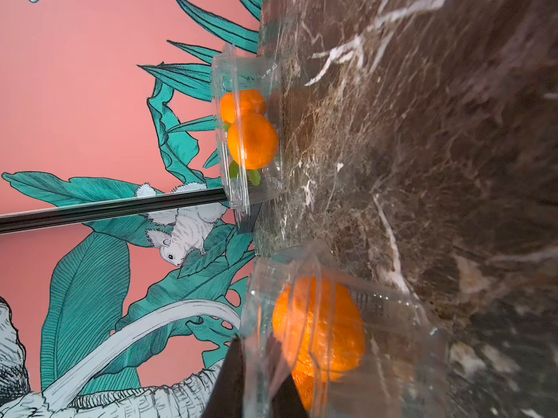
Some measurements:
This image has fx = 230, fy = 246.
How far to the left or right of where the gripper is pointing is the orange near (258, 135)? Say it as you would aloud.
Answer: six millimetres right
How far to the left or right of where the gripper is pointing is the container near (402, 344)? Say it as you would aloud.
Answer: eighty-three millimetres right
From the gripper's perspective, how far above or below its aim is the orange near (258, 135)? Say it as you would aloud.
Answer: forty-three millimetres up
